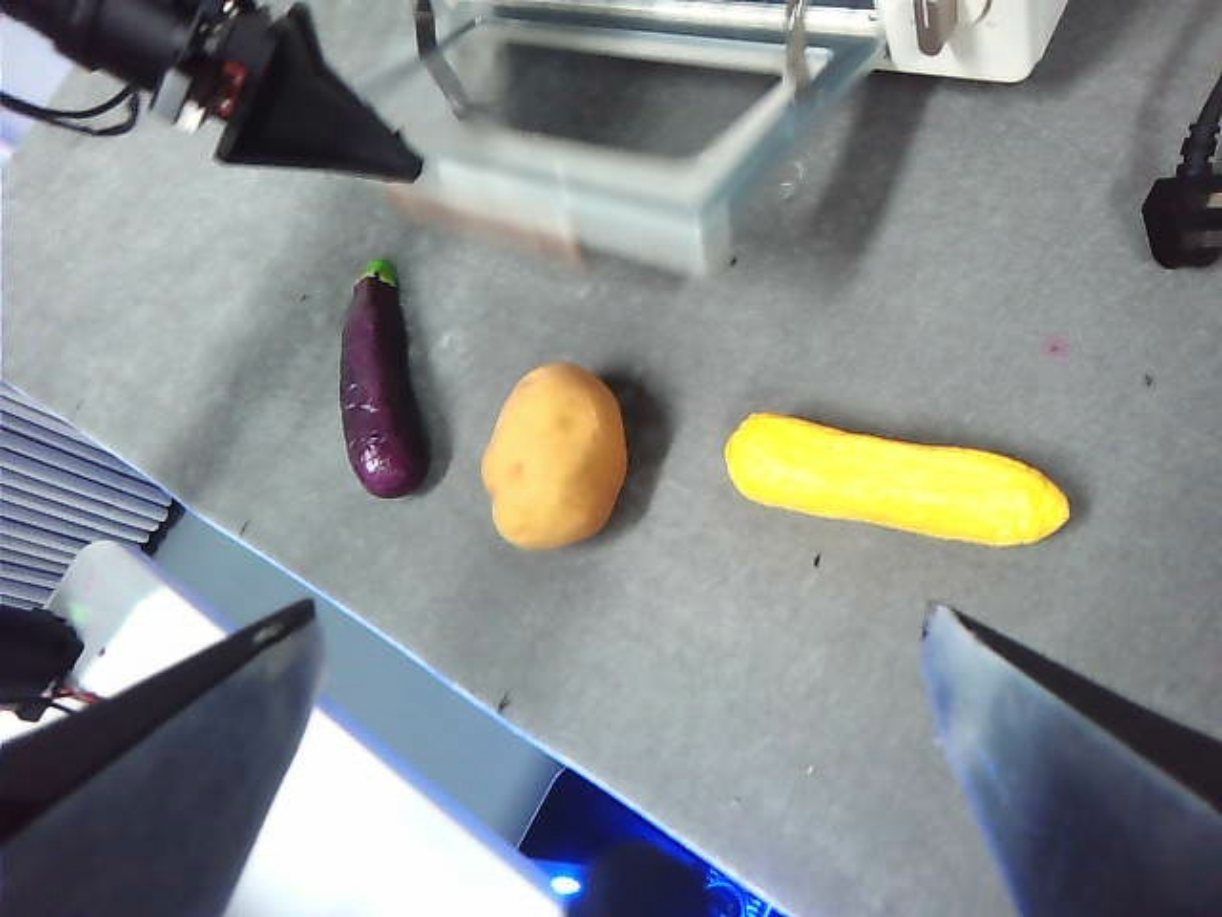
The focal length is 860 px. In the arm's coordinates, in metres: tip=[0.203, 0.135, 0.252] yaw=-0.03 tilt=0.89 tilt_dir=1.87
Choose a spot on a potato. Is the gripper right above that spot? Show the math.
Potato: pixel (552, 457)
Spot straight below the gripper: (849, 781)
Gap right in the image ≈ -0.106 m
Gap up in the image ≈ 0.131 m
Image right, in the arm's axes = (cos(yaw), sin(yaw)) = (cos(-0.03), sin(-0.03)) = (1.000, -0.030)
Image up, in the arm's axes = (-sin(yaw), cos(yaw)) = (0.030, 1.000)
Move = gap right · image right + gap up · image up = -0.106 · (1.000, -0.030) + 0.131 · (0.030, 1.000) = (-0.102, 0.134) m
Goal = tip + move = (0.203, 0.135) + (-0.102, 0.134) = (0.101, 0.269) m
Distance to move = √((-0.102)² + 0.134²) = 0.168 m
Lined up (within 0.02 m)? 0.168 ≥ 0.02, so no
